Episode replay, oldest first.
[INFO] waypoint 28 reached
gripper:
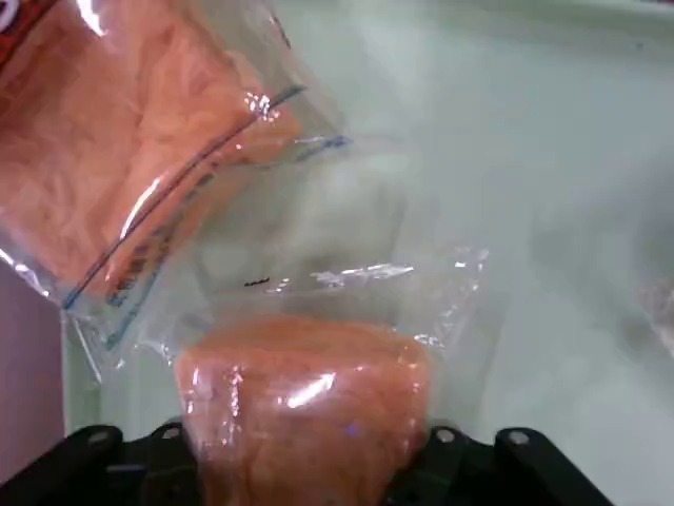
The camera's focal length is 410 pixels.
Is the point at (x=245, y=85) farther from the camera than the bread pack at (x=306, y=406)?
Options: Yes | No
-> Yes
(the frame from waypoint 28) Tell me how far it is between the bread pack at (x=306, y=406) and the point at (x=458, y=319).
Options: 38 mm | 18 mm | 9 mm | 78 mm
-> 78 mm
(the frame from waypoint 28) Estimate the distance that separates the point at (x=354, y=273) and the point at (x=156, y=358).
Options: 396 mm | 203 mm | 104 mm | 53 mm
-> 104 mm
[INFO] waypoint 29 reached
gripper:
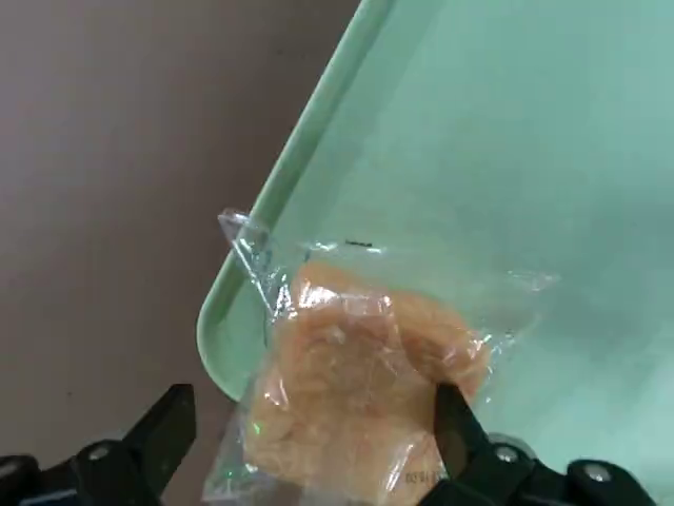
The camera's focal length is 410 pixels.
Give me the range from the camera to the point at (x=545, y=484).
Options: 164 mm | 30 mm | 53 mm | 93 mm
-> 93 mm
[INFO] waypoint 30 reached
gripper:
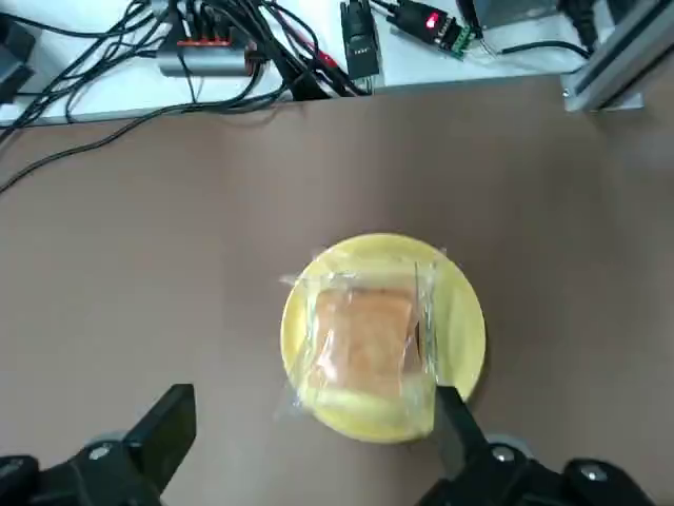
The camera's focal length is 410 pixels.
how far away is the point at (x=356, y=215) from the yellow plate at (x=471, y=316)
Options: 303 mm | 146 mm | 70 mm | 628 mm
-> 146 mm
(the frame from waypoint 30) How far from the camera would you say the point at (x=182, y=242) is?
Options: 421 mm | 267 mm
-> 421 mm
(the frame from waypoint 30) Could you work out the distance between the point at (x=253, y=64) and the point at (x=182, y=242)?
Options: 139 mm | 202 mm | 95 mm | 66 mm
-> 202 mm
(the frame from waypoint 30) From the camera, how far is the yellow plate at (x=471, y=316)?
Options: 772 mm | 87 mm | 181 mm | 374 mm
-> 374 mm
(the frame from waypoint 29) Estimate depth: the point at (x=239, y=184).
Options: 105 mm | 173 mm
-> 173 mm
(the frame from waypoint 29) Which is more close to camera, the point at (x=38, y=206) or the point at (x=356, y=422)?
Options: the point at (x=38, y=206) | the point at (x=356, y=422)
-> the point at (x=356, y=422)
